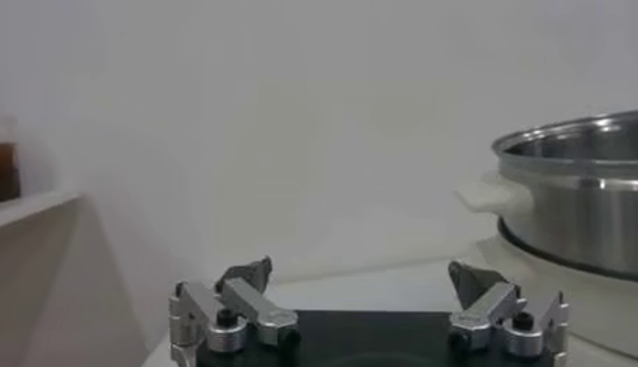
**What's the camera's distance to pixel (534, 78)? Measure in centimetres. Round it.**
65 centimetres.

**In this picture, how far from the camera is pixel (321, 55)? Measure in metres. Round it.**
0.67 metres.

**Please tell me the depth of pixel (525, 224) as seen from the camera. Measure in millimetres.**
326 millimetres.

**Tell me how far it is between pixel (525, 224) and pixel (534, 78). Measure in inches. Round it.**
16 inches.

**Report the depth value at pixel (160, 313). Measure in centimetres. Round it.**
79 centimetres.

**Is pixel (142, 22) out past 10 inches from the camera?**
Yep.

